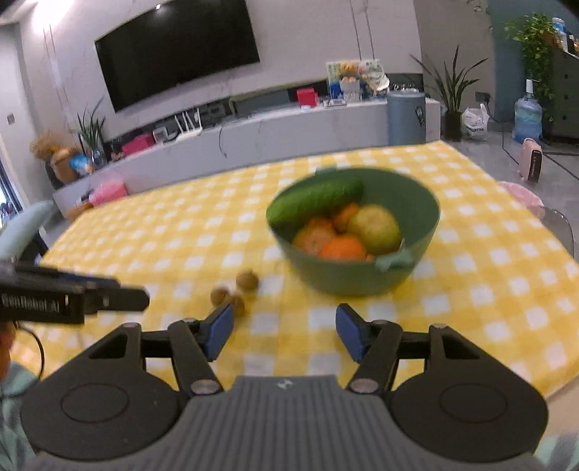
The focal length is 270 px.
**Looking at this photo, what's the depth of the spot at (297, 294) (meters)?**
0.311

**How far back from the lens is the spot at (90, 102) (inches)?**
64.5

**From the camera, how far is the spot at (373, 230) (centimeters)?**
29.2

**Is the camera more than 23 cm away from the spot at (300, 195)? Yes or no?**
Yes.

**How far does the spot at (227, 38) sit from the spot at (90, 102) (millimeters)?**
1325

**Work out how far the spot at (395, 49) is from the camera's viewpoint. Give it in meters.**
1.481

